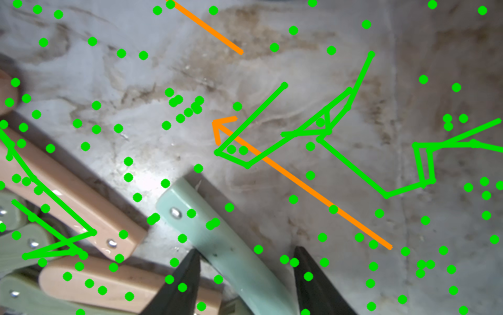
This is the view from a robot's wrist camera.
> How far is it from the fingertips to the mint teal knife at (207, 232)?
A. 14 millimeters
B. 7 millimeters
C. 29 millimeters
C
